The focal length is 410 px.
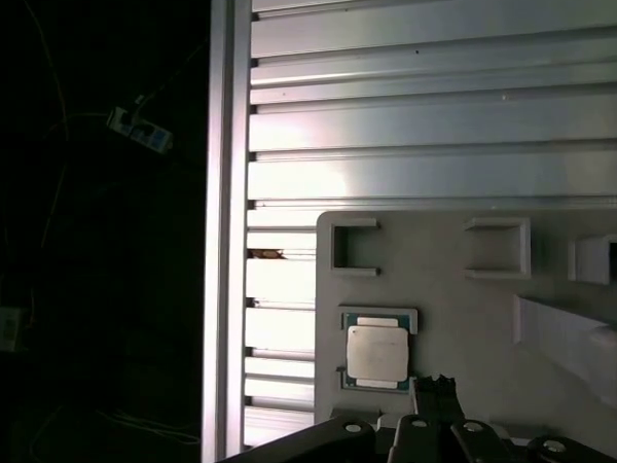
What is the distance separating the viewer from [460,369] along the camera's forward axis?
275 mm

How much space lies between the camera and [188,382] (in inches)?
46.40

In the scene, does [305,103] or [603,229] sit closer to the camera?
[603,229]

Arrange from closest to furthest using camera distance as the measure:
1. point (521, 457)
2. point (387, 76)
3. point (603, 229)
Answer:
point (521, 457) < point (603, 229) < point (387, 76)

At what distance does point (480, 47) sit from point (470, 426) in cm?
27.5

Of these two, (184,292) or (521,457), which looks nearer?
(521,457)

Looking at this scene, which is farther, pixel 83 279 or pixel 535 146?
pixel 83 279

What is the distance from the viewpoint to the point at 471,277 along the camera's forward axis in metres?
0.267

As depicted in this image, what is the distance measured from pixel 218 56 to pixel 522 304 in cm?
29.0

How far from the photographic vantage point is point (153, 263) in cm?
122.3

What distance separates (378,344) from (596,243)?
0.146 meters

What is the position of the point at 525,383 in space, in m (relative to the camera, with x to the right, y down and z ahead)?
(0.143, 0.100, 0.266)

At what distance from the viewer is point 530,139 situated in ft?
0.922

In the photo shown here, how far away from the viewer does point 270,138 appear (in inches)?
12.84

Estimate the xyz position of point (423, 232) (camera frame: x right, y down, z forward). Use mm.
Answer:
(80, 0, 286)

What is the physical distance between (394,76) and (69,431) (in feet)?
4.801

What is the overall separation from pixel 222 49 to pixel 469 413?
0.326m

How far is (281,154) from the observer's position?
0.325 metres

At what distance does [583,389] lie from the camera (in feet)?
0.849

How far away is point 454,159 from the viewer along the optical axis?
0.963 ft

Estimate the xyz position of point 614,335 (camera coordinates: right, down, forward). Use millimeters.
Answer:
(112, 38, 148)

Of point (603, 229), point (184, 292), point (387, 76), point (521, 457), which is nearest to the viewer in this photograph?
point (521, 457)

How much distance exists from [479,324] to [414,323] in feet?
0.142
